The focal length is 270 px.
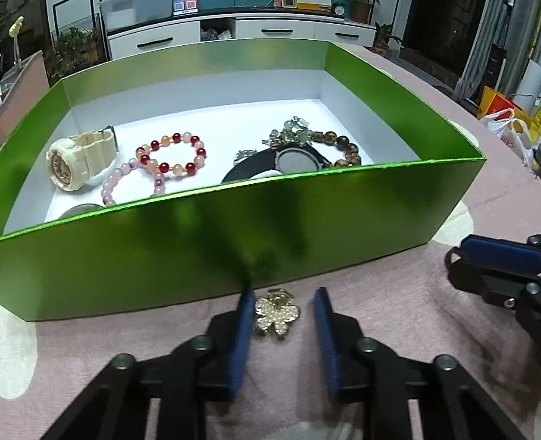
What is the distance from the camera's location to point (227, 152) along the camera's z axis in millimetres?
202

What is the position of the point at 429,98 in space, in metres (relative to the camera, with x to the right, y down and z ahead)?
(0.255, -0.202, 0.342)

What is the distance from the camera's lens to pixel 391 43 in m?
2.063

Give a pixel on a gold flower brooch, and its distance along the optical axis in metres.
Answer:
(277, 315), 0.112 metres

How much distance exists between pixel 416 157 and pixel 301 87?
0.521ft

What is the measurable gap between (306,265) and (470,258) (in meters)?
0.087

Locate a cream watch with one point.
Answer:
[79,158]

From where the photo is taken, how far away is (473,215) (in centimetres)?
17.6

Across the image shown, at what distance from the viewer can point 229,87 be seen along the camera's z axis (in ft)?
0.783

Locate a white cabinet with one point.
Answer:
(239, 35)

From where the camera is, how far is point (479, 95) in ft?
4.703

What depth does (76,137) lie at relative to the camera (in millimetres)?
184

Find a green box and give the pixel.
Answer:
(239, 229)

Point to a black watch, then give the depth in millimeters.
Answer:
(283, 163), 171 millimeters

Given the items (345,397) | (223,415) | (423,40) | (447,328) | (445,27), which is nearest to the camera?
(345,397)

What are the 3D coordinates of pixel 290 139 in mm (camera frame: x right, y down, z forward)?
(15, -62, 199)

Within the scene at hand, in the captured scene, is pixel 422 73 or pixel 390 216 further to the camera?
pixel 422 73

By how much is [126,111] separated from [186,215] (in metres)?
0.217

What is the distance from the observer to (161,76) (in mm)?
208

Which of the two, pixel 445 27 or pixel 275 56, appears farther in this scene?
pixel 445 27

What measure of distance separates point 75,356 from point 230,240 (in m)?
0.111

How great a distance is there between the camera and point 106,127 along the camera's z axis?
188 mm
